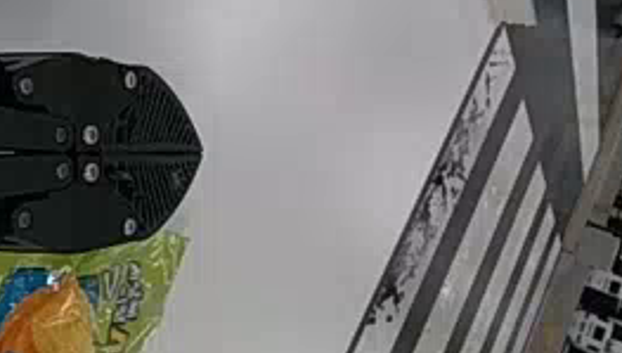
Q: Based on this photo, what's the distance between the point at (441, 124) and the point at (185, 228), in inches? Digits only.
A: 12.6
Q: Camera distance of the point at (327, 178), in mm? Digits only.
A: 403
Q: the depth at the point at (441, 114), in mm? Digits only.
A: 527
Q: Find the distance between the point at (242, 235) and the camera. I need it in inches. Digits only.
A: 13.7
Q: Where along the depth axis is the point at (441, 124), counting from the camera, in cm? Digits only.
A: 53.4
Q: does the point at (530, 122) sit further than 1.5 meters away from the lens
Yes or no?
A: Yes.
